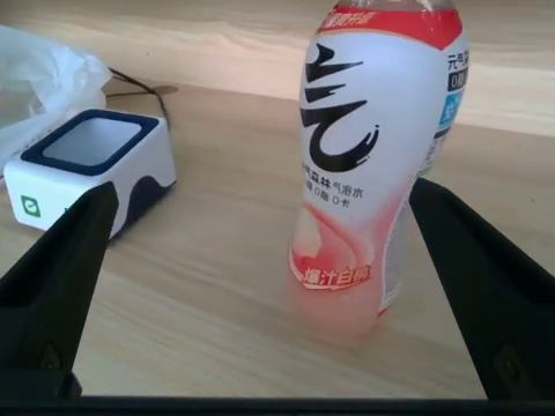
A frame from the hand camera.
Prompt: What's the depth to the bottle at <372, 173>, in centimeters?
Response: 16.7cm from the camera.

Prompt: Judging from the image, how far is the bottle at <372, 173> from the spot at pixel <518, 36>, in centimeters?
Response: 41.0cm or so.

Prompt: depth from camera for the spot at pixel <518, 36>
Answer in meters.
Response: Approximately 0.456m.

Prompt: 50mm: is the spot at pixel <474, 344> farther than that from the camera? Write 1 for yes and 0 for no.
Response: 1

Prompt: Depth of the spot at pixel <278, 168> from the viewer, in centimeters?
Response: Close to 42.0cm.

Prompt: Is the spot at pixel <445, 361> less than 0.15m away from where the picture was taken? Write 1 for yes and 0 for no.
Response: 0

